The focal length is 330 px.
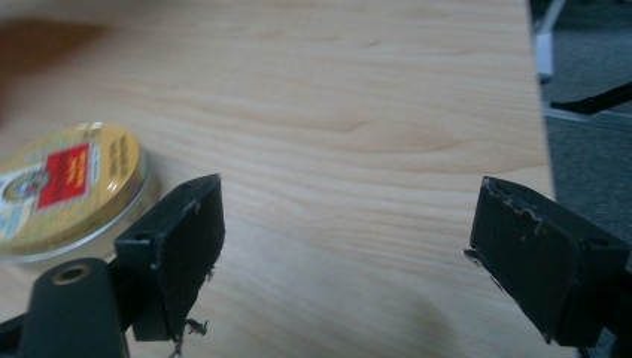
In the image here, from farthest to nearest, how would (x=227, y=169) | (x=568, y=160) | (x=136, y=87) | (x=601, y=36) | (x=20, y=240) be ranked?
(x=601, y=36)
(x=568, y=160)
(x=136, y=87)
(x=227, y=169)
(x=20, y=240)

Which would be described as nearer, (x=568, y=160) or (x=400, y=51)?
(x=400, y=51)

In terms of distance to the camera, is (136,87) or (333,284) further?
(136,87)

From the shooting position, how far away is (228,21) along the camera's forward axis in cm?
29.4

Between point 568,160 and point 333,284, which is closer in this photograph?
point 333,284

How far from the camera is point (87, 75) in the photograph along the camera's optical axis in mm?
244

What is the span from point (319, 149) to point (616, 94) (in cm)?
142.4

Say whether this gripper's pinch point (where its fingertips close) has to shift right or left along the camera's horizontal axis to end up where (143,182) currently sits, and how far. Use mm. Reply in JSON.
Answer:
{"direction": "left", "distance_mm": 84}

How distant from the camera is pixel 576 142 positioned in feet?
3.621

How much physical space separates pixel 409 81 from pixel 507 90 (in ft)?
0.198

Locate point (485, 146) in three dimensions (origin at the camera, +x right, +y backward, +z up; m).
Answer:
(0.090, -0.170, 0.017)

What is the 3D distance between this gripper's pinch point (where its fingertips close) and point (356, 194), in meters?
0.043

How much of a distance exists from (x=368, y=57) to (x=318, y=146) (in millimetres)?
101

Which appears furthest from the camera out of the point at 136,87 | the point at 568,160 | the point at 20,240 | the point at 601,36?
the point at 601,36

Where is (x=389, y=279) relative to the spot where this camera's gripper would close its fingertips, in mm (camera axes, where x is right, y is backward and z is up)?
(20, -13, -33)

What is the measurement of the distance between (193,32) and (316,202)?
219 millimetres

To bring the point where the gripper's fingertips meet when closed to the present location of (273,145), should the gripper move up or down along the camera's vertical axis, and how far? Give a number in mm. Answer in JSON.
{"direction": "up", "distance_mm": 25}

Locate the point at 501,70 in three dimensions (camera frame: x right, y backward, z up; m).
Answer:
(0.125, -0.216, 0.072)

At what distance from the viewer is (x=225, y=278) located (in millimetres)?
129

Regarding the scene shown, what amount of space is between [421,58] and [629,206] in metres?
1.086

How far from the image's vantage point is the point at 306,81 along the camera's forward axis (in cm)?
22.1

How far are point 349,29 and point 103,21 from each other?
23.8cm

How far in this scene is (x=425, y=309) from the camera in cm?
11.8

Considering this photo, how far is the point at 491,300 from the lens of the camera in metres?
0.118

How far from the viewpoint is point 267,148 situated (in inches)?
7.04

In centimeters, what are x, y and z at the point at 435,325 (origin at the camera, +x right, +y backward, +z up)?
(4.2, -11.4, -5.2)

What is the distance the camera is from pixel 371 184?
0.158m
